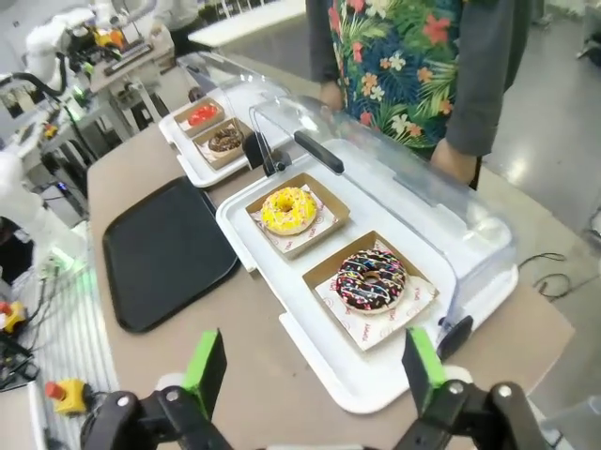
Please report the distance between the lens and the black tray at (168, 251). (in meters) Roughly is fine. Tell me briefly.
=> It's about 0.62 metres away.
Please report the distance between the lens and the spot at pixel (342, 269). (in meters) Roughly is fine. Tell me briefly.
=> It's about 0.45 metres away.
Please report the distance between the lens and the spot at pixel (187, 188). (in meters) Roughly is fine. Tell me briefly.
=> It's about 0.73 metres away.
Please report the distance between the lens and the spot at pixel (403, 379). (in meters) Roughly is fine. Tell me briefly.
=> It's about 0.35 metres away.
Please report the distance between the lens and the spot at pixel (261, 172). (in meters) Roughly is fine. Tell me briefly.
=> It's about 0.70 metres away.
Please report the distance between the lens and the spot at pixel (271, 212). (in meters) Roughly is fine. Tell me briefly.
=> It's about 0.56 metres away.
